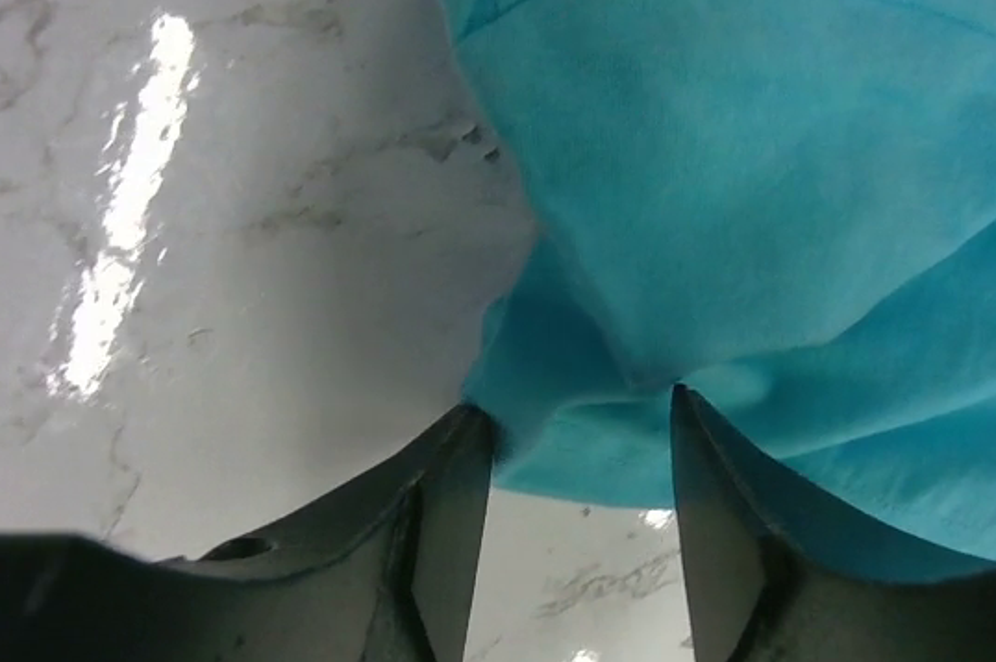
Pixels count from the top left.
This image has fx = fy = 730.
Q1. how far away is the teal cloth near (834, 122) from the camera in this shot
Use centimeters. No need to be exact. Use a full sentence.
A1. Along the camera's viewing axis, the teal cloth is 14 centimeters out.

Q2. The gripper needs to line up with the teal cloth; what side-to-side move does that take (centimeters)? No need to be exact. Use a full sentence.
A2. Measured left/right from the fingertips, the teal cloth sits 5 centimeters to the right.

